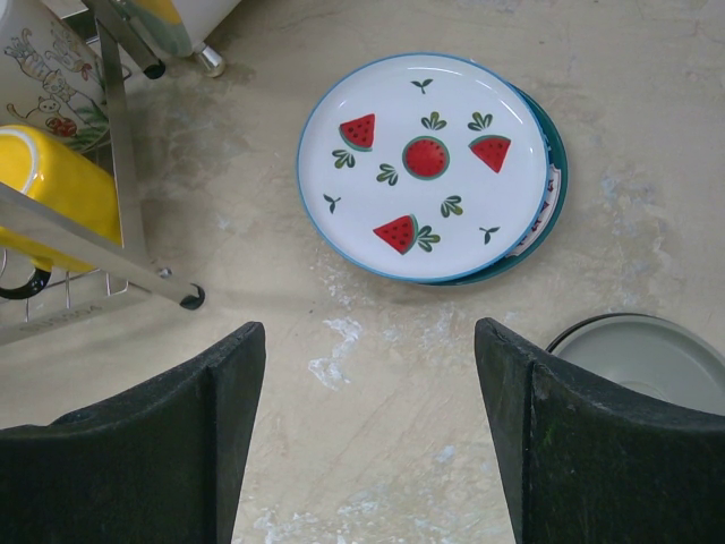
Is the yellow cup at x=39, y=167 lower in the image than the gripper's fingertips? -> No.
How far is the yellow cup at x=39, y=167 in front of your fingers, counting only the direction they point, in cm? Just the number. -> 15.6
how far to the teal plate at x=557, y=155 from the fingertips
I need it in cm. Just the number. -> 28.5
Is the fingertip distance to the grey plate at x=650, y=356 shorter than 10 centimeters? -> No.
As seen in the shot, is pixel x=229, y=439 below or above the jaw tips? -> Below.
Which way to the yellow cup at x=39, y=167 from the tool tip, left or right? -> left
